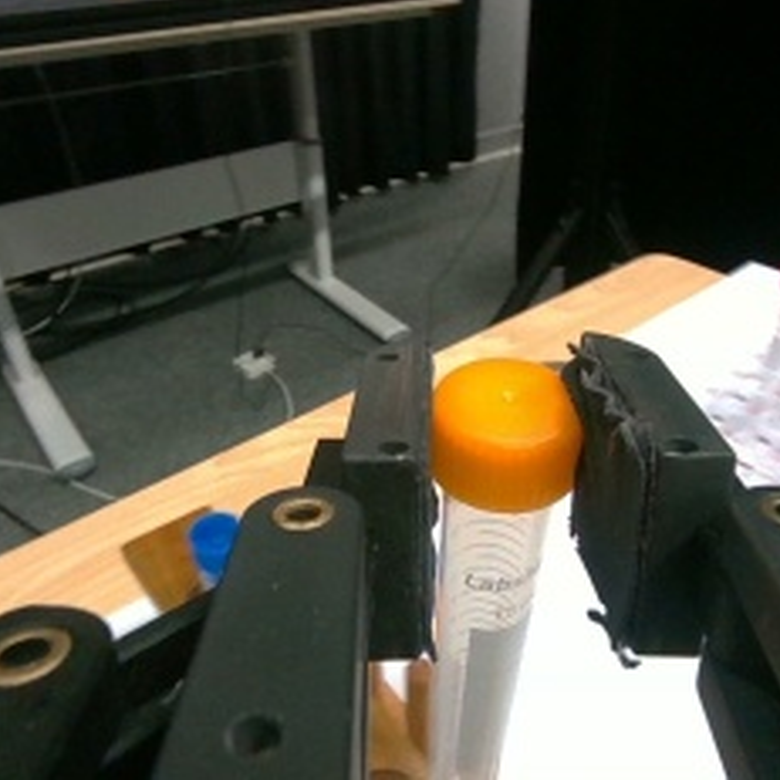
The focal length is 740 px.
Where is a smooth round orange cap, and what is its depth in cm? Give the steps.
Position in the image: (501, 413)
Edges: (506, 359), (506, 511)
Span in pixels = 511 - 359 = 152 px
Real span ~ 1.9 cm
Distance = focal length * real span / span in pixels = 740 * 1.9 / 152 = 9.2 cm
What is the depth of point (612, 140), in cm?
147.2
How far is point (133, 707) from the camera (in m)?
0.06
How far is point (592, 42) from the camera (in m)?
1.36
